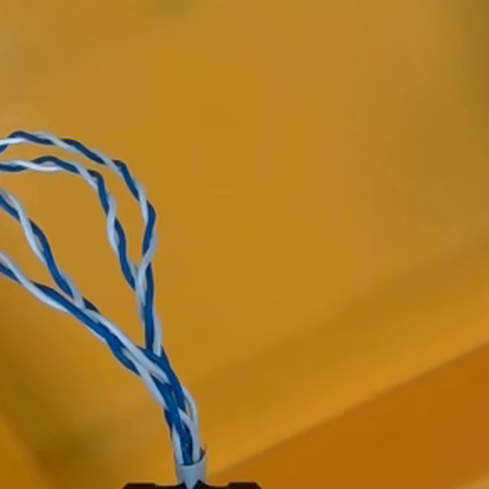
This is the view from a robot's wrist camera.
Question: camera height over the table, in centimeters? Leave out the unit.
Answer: 27.2

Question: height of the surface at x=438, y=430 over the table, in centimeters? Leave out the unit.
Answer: 3.3

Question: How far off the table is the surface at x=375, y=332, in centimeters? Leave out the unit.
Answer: 0.0

